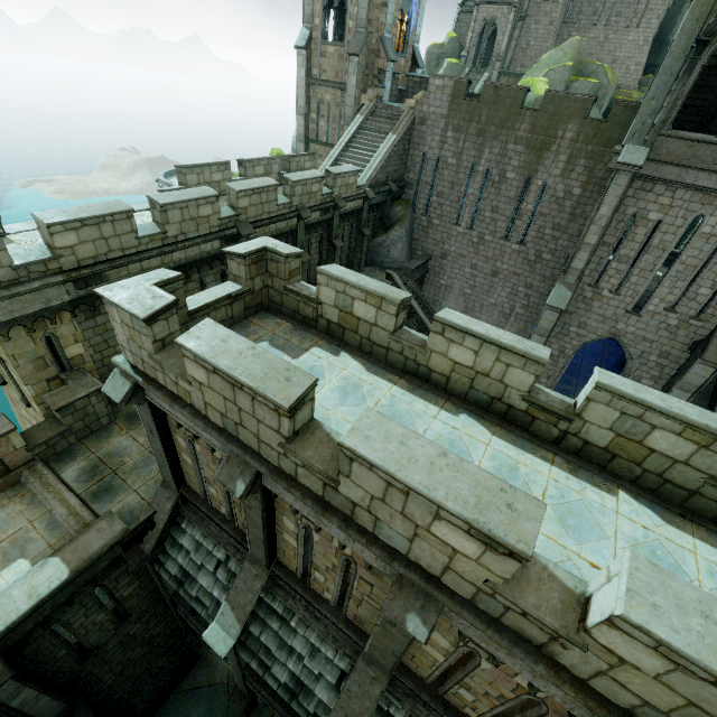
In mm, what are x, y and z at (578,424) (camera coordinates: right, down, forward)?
(3761, 1120, 6125)

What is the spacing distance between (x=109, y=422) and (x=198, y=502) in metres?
4.78

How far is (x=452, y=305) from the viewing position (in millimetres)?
25500

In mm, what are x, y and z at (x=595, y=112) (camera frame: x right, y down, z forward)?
(23236, -24115, 35156)

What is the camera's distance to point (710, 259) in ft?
49.5

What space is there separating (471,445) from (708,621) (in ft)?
11.6

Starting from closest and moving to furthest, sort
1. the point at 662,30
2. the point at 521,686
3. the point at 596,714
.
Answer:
the point at 596,714 → the point at 521,686 → the point at 662,30

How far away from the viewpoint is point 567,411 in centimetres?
620

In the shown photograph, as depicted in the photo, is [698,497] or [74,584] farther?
[74,584]

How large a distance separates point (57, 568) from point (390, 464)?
8721 mm

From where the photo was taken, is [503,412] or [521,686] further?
[503,412]

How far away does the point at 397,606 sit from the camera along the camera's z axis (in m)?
4.59

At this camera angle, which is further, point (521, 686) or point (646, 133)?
point (646, 133)

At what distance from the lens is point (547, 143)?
61.9ft

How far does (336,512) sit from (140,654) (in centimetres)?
1249

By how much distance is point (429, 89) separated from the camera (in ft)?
67.7

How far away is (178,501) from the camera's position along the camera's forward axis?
972 centimetres

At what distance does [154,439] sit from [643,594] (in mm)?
8879

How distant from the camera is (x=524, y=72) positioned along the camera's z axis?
1677 inches

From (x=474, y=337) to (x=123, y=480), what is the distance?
10121mm

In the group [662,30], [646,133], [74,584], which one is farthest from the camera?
[662,30]

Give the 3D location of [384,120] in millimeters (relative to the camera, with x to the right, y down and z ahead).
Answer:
(1606, -14526, 21875)

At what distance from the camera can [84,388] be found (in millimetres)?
10477
